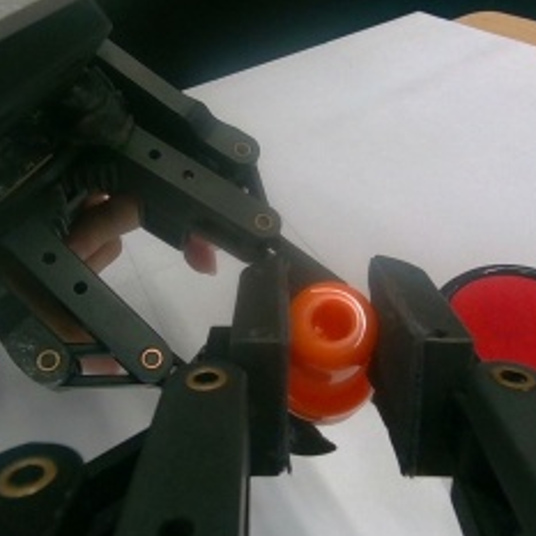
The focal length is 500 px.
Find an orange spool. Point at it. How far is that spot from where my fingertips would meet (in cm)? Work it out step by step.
Where the fingertips would meet: at (323, 300), depth ≈ 11.2 cm
Orange spool: at (334, 318), depth ≈ 9.6 cm
Ahead = object depth - fingertip depth = 9.6 - 11.2 = -1.6 cm
Right of the fingertips ≈ 0.1 cm
Down from the fingertips ≈ 0.3 cm
Straight-line distance = √(ahead² + right² + down²) = √((-1.6)² + 0.1² + 0.3²) = 1.6 cm
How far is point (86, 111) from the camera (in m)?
0.116
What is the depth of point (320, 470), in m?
0.187
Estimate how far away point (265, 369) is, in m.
0.075
